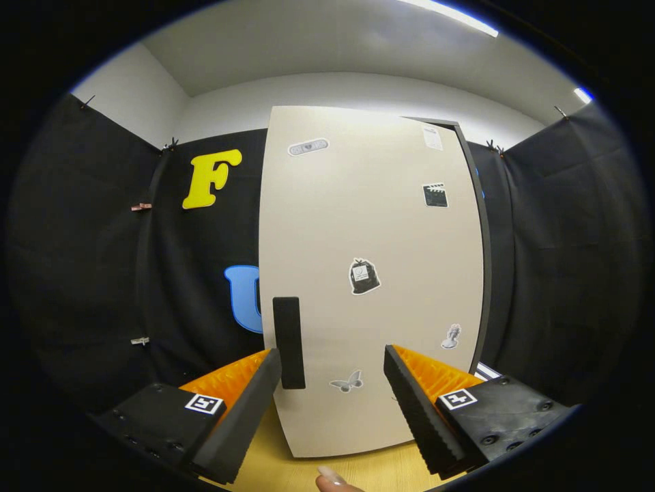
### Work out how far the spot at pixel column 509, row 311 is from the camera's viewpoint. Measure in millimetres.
741 millimetres

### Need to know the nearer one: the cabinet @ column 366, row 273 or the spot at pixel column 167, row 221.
the cabinet @ column 366, row 273

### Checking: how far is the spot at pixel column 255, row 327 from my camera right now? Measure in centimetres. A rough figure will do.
72 centimetres

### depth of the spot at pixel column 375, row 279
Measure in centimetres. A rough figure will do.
26 centimetres

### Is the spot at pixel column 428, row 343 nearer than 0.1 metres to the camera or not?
no

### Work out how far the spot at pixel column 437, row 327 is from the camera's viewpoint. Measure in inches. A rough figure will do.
11 inches

